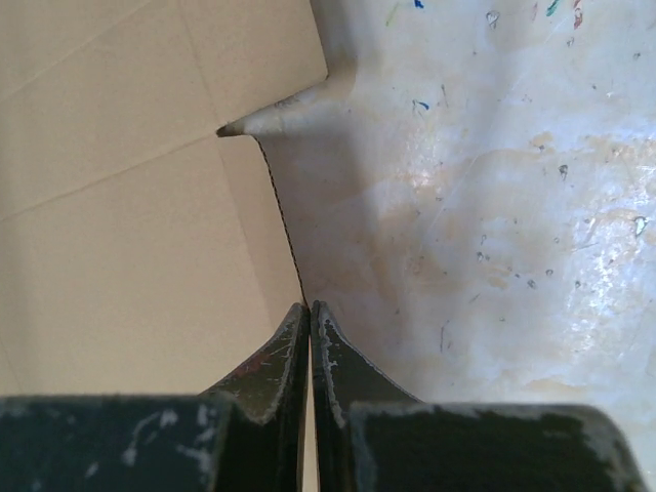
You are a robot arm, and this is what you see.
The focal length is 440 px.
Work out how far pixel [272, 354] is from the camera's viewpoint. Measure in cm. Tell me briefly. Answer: 10 centimeters or so.
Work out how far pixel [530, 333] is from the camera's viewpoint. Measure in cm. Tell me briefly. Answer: 17 centimeters or so.
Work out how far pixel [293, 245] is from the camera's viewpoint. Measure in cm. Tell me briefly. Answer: 20 centimeters or so.
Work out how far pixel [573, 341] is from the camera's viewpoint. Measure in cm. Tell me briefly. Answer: 17 centimeters or so.
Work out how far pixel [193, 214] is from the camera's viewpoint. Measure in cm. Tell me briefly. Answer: 21 centimeters or so.
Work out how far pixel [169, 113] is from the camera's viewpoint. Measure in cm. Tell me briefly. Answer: 20 centimeters or so.
